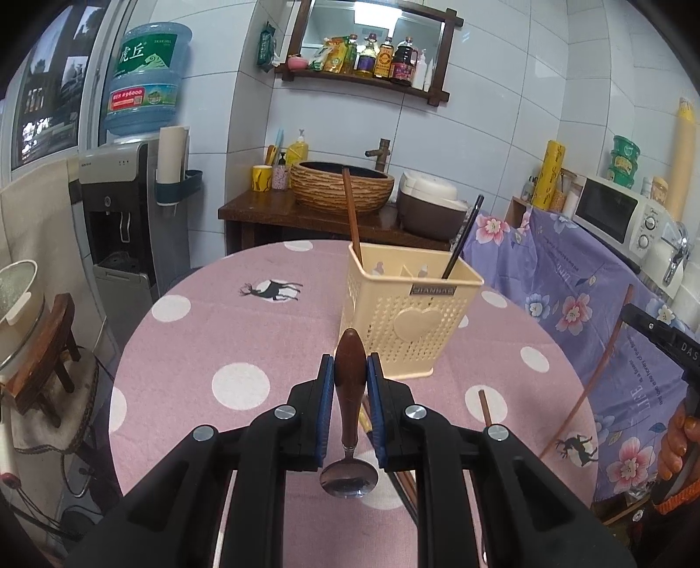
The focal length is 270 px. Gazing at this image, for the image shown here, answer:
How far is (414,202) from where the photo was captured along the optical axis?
78.1 cm

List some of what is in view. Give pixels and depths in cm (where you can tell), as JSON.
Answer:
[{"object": "brown chopstick", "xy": [351, 214]}, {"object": "cream perforated utensil holder", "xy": [407, 323], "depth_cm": 27.6}, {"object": "pink dotted table", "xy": [219, 341], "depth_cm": 33.2}, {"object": "spoon", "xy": [349, 393], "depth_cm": 11.9}, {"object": "water dispenser", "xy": [123, 210]}, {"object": "woven basin", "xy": [337, 186]}]

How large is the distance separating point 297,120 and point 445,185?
0.745 meters

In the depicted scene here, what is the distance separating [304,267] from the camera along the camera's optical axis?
0.543 m

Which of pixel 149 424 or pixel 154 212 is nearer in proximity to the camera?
pixel 149 424

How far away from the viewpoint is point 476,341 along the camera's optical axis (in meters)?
0.433

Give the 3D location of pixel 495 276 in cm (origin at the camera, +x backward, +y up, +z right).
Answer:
(-83.5, 5.9, 49.9)

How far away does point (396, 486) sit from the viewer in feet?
0.694

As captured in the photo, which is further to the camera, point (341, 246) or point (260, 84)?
point (260, 84)

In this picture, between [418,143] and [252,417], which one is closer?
[252,417]

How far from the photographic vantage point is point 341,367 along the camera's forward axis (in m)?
0.120

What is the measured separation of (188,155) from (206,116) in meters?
0.157

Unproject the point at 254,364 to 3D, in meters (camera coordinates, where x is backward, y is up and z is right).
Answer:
(-0.314, -0.090, -0.120)

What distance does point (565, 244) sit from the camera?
0.802 metres

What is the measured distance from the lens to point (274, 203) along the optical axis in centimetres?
90.1

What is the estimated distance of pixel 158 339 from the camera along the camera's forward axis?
303 mm

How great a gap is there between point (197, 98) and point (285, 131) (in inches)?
19.22

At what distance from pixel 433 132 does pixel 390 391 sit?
1.291m
